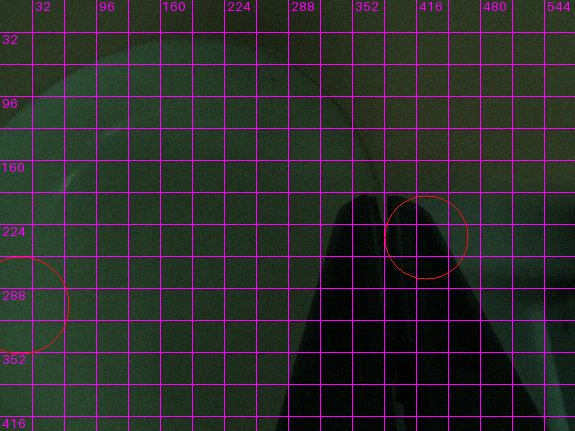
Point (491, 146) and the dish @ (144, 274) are 10.9 cm apart.
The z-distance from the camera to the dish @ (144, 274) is 15.4 cm.
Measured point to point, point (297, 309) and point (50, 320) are 7.3 cm apart.
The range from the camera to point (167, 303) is 15.0 cm.
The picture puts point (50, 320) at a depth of 15.5 cm.
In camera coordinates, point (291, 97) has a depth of 14.4 cm.
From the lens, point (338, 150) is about 13.9 cm away.
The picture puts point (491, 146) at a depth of 14.9 cm.
